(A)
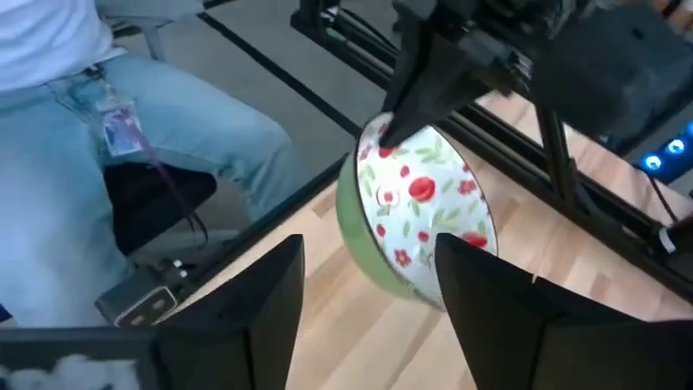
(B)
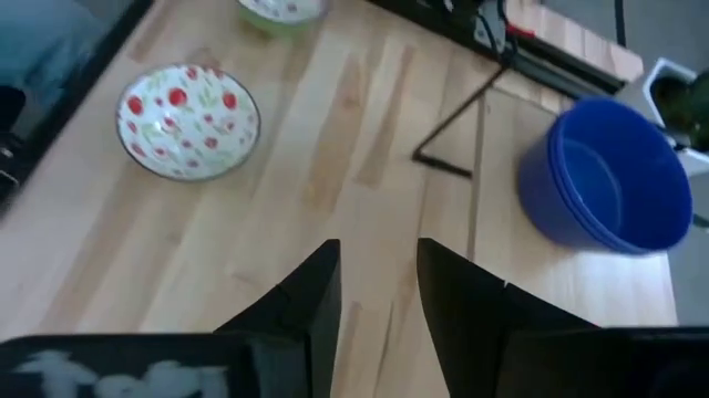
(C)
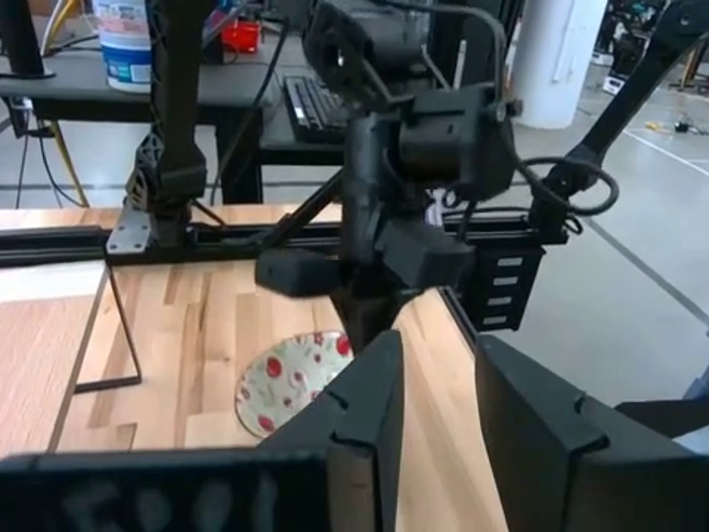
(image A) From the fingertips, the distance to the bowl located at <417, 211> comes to 0.148 m.
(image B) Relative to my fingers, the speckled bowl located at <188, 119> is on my left.
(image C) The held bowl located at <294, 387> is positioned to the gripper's left.
